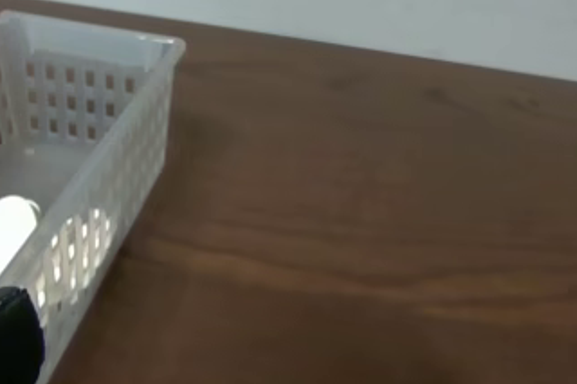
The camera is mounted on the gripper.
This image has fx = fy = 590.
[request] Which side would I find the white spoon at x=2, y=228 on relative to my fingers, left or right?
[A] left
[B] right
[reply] [A]
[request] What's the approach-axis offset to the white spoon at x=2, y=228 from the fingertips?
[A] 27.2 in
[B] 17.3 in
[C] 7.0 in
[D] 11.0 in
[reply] [C]
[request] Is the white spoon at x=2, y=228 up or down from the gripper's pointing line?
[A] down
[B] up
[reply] [A]
